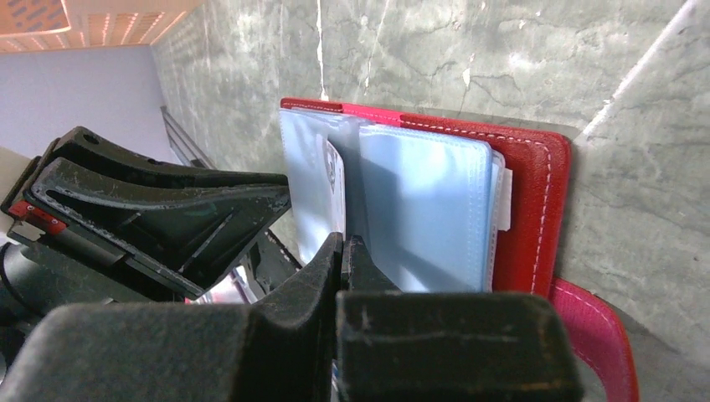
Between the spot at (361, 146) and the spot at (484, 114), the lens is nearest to the spot at (484, 114).
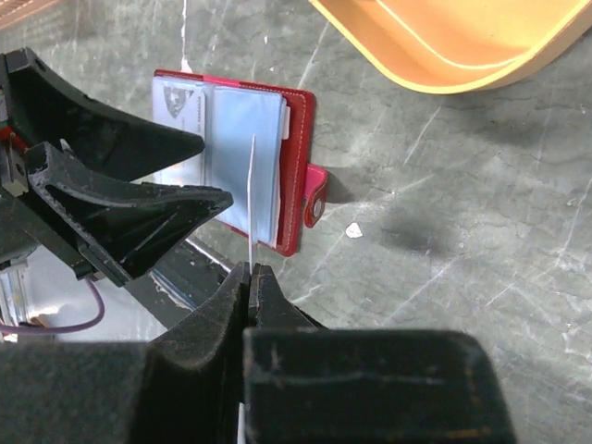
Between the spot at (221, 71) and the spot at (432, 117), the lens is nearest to the spot at (432, 117).
